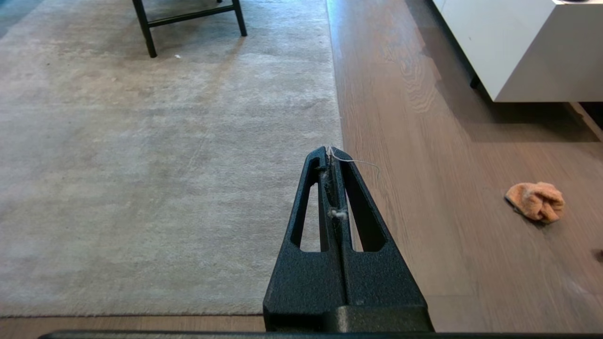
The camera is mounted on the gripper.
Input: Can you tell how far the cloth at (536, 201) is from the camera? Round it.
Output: 79 centimetres.
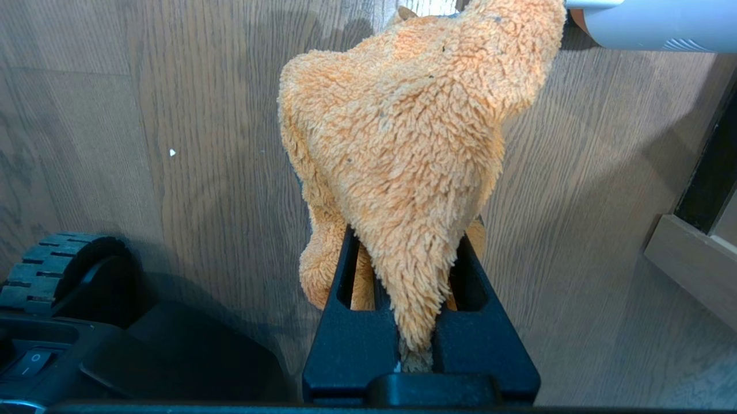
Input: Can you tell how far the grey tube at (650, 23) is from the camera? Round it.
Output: 23 centimetres.
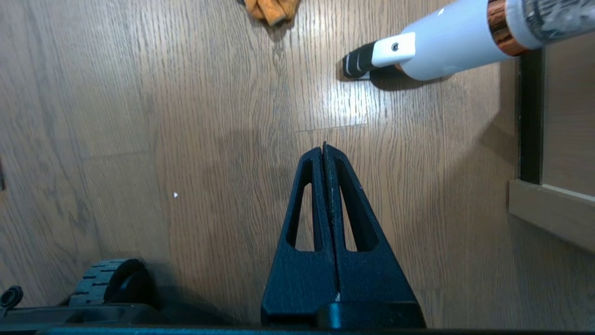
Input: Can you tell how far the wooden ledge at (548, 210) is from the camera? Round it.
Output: 43 centimetres.
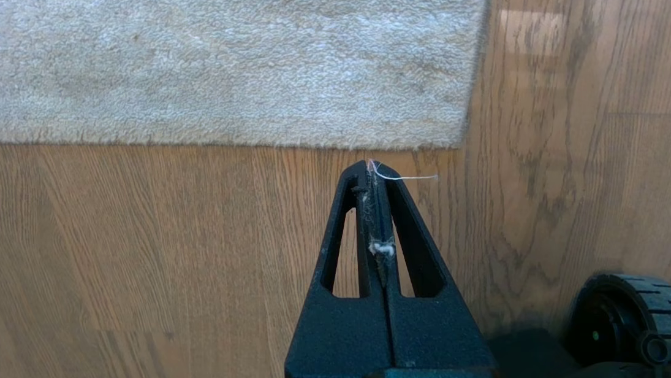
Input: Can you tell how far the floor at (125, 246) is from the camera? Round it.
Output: 52 centimetres.
